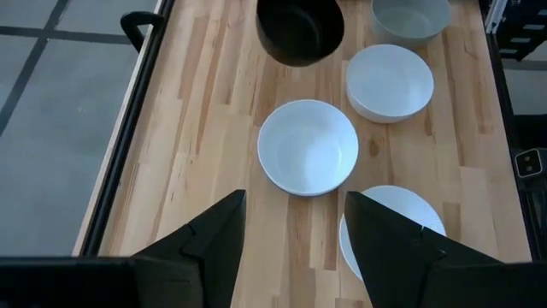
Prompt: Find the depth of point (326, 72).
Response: It's roughly 588 mm from the lens.

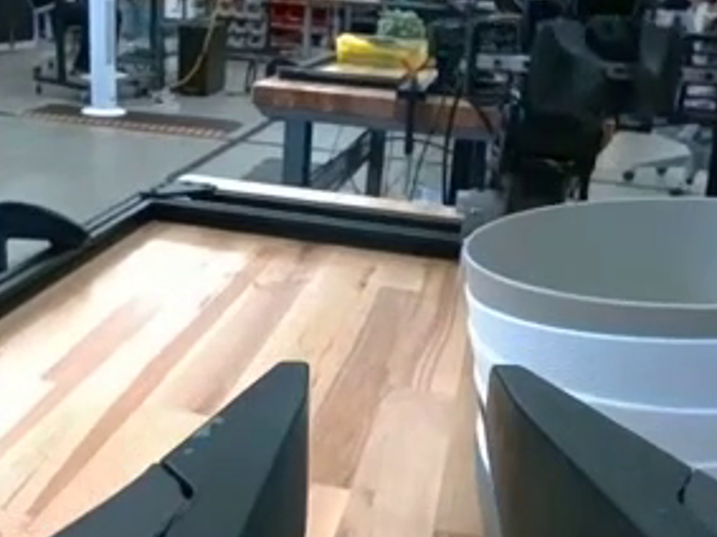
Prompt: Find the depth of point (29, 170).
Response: It's roughly 4028 mm from the lens.

